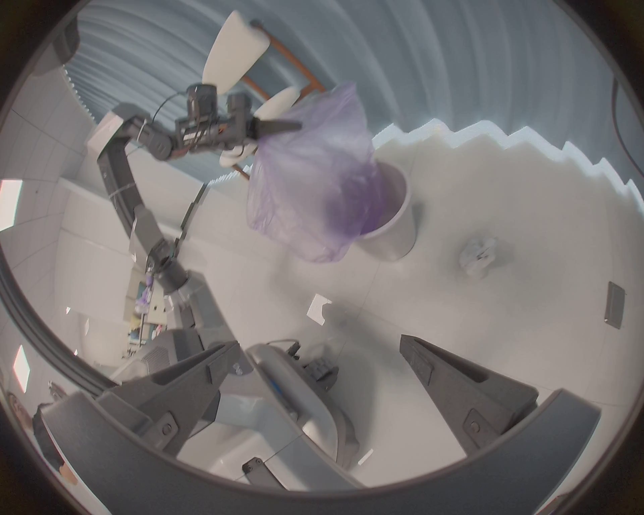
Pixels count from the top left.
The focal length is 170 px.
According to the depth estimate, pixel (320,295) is 64.4 cm from the camera.
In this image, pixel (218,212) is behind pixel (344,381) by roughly 137.7 cm.
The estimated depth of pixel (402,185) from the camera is 36.1 cm.
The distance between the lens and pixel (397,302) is 47.9 cm.
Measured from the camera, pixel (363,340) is 49.8 cm away.
